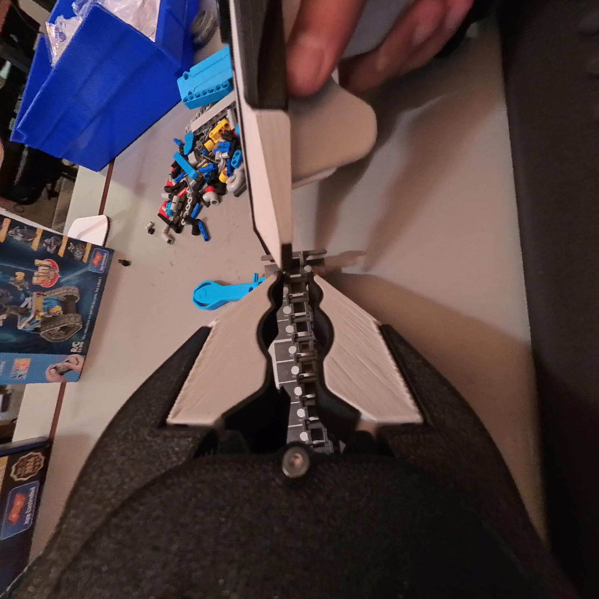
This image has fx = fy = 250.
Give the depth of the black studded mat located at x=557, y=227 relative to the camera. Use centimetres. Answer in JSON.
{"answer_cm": 10.0}
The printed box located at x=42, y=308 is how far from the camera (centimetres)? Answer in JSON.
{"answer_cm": 30.4}
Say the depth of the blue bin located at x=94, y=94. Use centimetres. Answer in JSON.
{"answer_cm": 30.9}
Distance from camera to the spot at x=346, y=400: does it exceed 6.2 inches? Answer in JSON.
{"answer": false}
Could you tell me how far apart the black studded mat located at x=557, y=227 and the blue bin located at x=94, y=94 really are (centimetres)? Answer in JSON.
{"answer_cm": 46.9}
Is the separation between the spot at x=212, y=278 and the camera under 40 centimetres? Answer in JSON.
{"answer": true}
